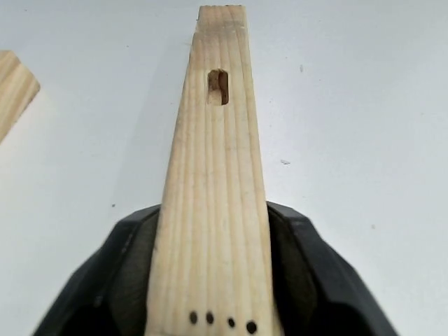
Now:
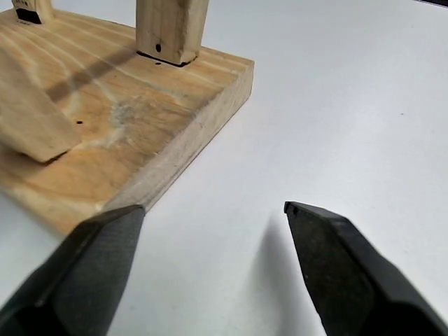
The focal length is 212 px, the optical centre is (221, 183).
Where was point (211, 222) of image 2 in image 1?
out of view
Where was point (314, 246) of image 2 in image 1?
on the gripper
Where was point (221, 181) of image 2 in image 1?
out of view
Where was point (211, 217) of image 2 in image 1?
out of view
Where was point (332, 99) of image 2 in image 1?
[54, 183]
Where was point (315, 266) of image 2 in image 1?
on the gripper
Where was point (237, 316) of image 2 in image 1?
out of view
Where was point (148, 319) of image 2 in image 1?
out of view
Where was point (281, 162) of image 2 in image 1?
out of view
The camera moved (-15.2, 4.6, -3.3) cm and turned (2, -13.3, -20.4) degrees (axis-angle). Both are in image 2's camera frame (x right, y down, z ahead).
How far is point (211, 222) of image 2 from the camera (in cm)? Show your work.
In image 1: out of view, so can't triangulate
Depth by eye ≈ 11.6 cm
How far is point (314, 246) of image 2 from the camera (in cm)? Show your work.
In image 1: it moves with the camera, so can't triangulate
Depth by eye ≈ 7.7 cm
